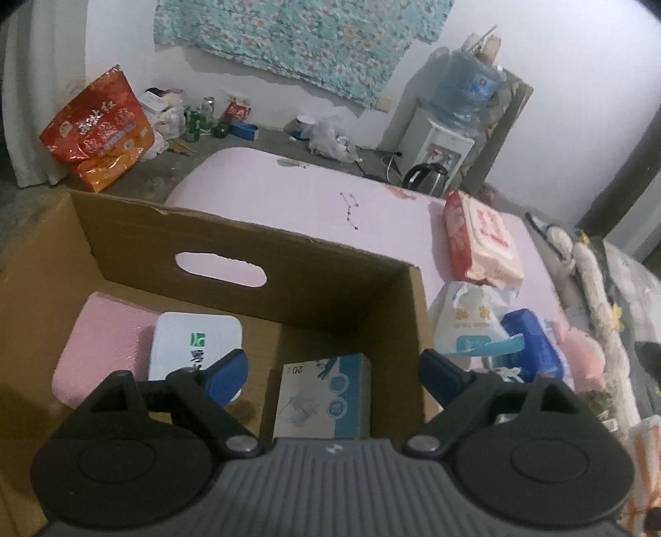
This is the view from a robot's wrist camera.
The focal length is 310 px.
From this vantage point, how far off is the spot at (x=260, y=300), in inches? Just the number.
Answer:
10.7
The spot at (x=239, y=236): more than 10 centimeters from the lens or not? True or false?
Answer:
True.
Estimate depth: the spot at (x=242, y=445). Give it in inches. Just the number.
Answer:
2.4
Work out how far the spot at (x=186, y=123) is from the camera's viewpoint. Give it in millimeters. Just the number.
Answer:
1254
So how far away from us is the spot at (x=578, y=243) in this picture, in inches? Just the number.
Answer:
20.2
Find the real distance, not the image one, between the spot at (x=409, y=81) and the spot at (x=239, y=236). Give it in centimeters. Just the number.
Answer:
154.7
